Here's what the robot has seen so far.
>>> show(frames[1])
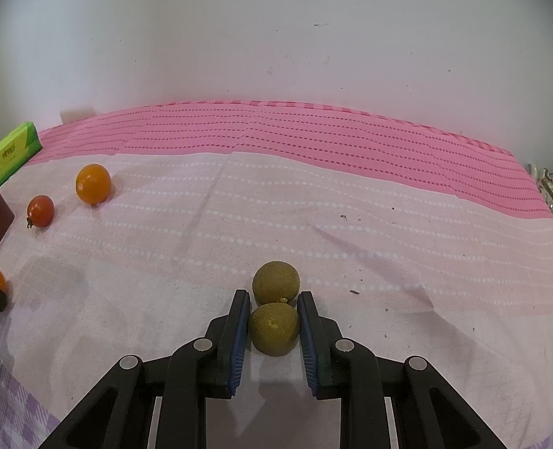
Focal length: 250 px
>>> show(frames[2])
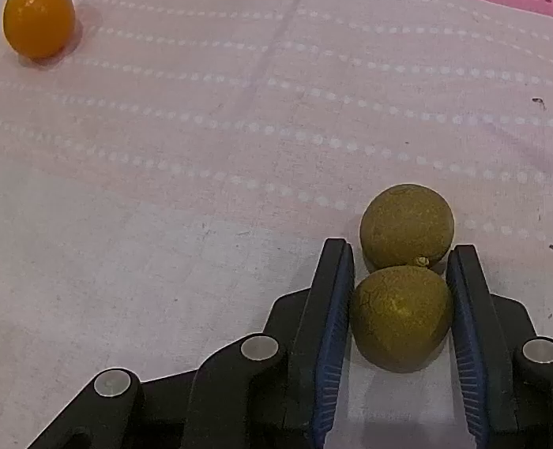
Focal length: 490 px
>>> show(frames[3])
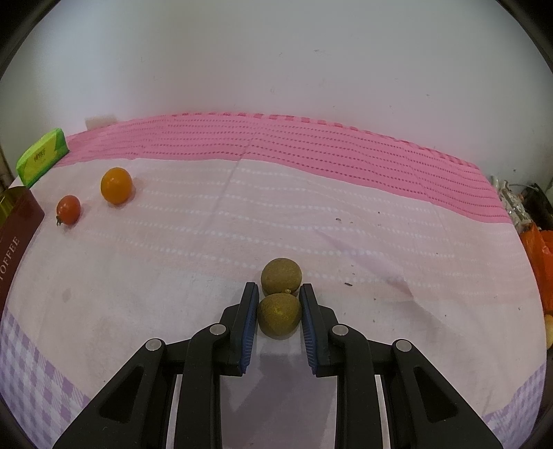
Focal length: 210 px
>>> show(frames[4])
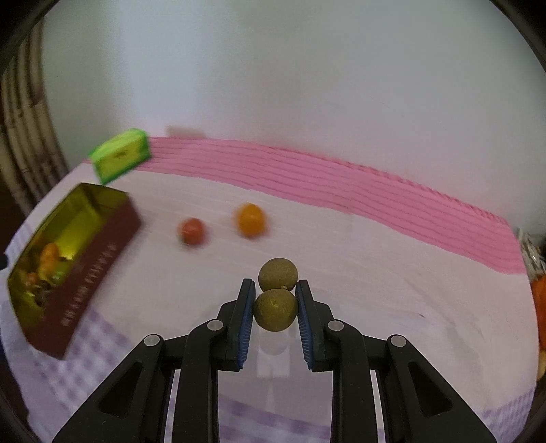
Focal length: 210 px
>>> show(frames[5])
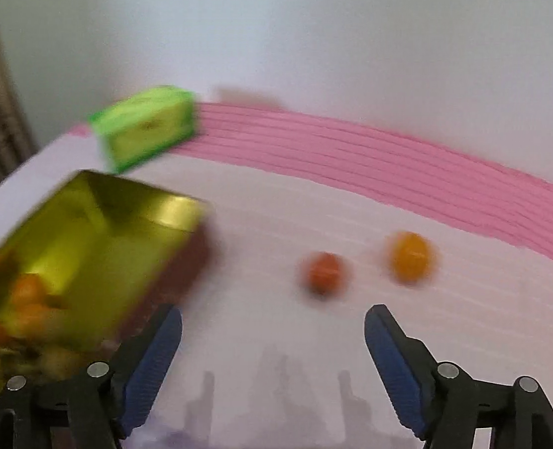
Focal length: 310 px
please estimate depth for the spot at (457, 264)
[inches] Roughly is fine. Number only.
9
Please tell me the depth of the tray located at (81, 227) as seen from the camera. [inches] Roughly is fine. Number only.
11
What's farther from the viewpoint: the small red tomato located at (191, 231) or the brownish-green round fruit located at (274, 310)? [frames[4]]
small red tomato
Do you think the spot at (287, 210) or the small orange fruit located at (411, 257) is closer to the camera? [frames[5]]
small orange fruit located at (411, 257)
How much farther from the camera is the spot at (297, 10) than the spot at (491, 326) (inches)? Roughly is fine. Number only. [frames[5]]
6
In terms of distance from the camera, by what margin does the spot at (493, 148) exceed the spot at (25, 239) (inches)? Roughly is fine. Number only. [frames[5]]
4
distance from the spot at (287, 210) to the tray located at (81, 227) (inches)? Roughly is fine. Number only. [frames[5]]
8
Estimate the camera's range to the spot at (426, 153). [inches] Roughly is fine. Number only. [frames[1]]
10
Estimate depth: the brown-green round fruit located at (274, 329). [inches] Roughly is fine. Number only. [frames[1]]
4
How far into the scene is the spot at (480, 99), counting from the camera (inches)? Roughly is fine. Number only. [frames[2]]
6
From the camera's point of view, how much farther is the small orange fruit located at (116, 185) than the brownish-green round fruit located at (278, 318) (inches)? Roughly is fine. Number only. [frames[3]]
2
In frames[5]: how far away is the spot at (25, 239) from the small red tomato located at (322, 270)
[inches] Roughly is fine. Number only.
11
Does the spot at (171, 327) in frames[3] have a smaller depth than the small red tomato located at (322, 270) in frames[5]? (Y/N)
Y
